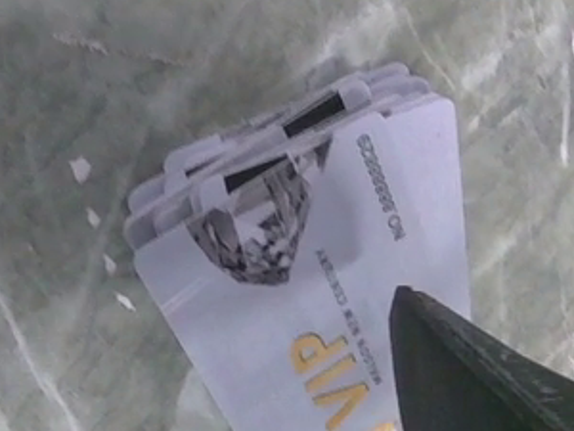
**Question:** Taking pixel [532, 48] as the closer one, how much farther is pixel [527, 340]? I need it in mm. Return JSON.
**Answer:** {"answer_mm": 34}

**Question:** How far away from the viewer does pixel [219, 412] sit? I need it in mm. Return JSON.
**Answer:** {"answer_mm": 184}

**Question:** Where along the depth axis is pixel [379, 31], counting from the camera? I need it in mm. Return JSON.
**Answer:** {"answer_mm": 165}

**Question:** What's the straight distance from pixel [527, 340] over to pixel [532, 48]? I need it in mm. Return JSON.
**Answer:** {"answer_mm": 76}

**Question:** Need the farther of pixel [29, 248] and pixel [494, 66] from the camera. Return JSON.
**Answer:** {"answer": "pixel [494, 66]"}

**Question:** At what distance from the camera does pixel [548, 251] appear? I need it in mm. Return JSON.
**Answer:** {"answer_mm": 208}

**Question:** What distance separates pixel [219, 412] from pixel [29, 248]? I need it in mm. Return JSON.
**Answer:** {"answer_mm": 60}

